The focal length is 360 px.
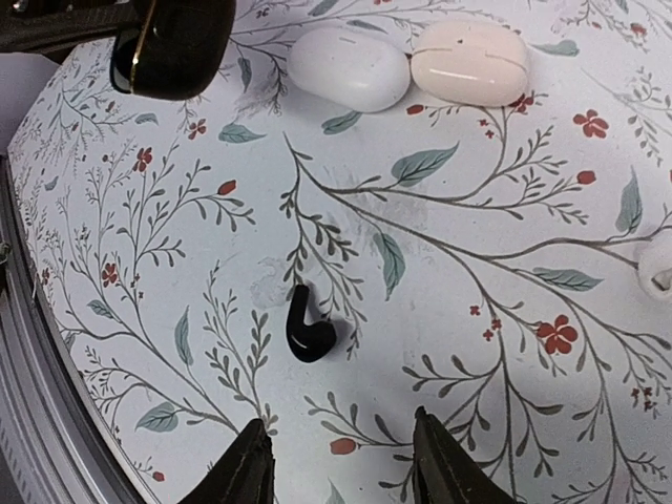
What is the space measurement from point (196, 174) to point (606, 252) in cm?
20.1

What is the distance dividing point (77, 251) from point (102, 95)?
15.6cm

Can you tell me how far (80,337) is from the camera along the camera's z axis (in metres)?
0.185

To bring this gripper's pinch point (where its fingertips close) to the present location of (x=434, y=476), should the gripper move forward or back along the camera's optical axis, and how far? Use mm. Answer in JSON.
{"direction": "back", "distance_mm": 20}

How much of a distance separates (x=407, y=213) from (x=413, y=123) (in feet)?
0.146

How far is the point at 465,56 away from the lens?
0.421ft

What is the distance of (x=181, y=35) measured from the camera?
4.03 inches

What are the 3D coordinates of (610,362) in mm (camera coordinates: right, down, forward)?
(102, 42, 103)

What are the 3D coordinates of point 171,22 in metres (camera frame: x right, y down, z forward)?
(-0.058, -0.080, 0.099)

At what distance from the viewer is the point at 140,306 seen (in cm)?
17.4

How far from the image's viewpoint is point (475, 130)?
5.66 inches

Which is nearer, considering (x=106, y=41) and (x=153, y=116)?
(x=153, y=116)

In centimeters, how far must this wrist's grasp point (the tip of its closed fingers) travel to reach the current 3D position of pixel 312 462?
4.8

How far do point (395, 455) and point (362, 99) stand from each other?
14.5 centimetres

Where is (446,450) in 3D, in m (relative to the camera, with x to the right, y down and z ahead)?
(0.025, 0.046, 0.071)

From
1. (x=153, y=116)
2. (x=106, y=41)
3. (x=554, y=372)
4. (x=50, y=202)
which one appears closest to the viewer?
(x=554, y=372)

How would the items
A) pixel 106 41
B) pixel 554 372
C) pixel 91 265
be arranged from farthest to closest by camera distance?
pixel 106 41, pixel 91 265, pixel 554 372

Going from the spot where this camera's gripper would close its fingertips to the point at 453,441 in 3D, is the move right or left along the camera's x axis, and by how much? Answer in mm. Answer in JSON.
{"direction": "right", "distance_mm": 27}

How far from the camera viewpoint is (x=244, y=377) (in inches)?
5.71

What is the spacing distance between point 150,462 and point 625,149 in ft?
0.903

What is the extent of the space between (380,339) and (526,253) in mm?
65

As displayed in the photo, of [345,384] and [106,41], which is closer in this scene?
[345,384]

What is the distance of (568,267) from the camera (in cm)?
11.7

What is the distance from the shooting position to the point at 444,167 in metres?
0.144

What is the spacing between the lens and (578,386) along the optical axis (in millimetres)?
105

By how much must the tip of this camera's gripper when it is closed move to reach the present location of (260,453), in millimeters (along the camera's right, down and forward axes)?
(-21, 1, -11)
